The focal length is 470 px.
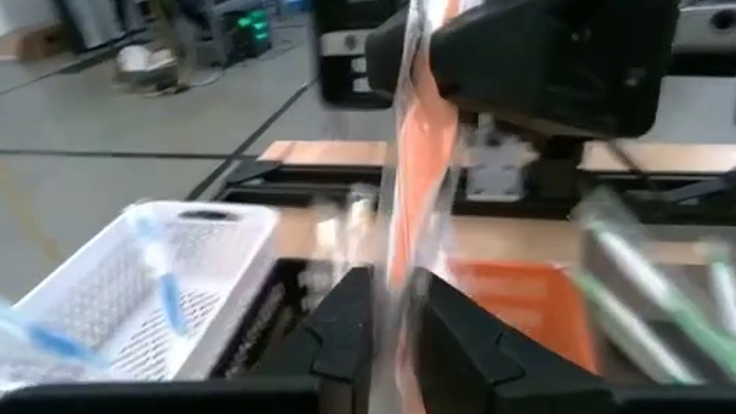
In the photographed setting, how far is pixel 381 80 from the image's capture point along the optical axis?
0.103 metres

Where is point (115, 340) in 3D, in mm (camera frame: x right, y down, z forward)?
(-209, 110, 371)

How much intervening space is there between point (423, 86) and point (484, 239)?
0.379 m

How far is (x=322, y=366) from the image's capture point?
0.062 metres

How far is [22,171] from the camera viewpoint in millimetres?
2923

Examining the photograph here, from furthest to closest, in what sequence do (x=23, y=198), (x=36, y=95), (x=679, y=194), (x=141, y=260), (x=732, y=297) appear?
(x=36, y=95), (x=23, y=198), (x=679, y=194), (x=141, y=260), (x=732, y=297)

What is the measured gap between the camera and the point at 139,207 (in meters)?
0.394

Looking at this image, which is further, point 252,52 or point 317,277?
point 252,52

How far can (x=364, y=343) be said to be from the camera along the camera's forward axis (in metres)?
0.071

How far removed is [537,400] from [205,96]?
4146 millimetres

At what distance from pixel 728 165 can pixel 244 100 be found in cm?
347.3

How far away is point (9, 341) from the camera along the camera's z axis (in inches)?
11.36

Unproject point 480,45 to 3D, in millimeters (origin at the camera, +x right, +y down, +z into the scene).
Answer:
(24, -35, 100)

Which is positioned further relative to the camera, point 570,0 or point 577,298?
point 577,298

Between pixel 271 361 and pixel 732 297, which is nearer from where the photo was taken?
pixel 271 361

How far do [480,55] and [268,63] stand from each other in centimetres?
474.3

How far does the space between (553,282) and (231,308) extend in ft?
0.719

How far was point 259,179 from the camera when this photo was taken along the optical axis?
0.570 m

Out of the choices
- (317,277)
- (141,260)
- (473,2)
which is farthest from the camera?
(141,260)

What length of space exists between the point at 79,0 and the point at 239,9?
1.846 m

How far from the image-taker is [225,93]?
3853 mm

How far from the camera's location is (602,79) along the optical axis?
132 mm

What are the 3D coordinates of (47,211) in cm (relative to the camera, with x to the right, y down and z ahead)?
(-174.8, 2.4, 242.2)
